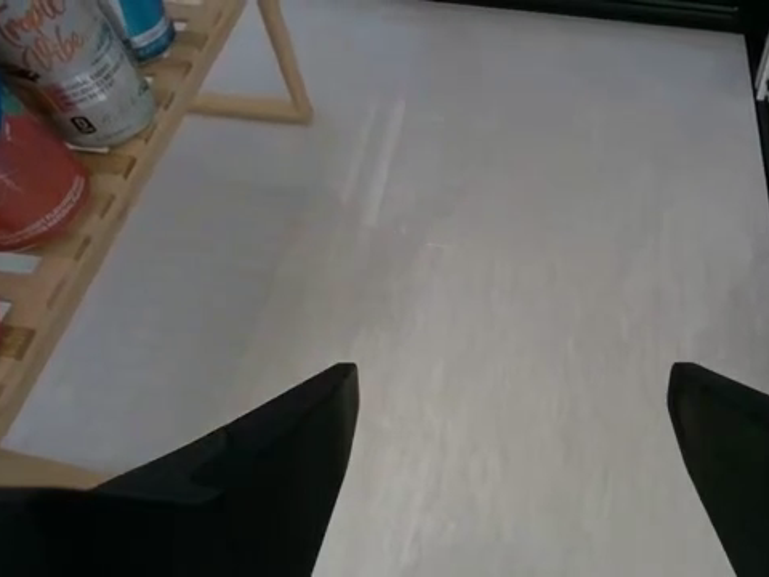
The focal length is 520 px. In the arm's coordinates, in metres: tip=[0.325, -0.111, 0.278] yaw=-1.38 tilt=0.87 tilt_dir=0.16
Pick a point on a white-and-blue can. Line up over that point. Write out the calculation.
White-and-blue can: at (144, 31)
Where the gripper would land: (462, 528)
Error right in the picture ≈ -0.200 m
Error up in the picture ≈ 0.256 m
Picture right, in the arm's axes = (cos(yaw), sin(yaw)) = (cos(-1.38), sin(-1.38)) = (0.190, -0.982)
Picture up, in the arm's axes = (-sin(yaw), cos(yaw)) = (0.982, 0.190)
Move = error right × picture right + error up × picture up = -0.200 × (0.190, -0.982) + 0.256 × (0.982, 0.190) = (0.213, 0.245) m
Goal = tip + move = (0.325, -0.111) + (0.213, 0.245) = (0.538, 0.134) m
Length of the move = √(0.213² + 0.245²) = 0.325 m
Already lined up (within 0.02 m)? 0.325 ≥ 0.02, so no
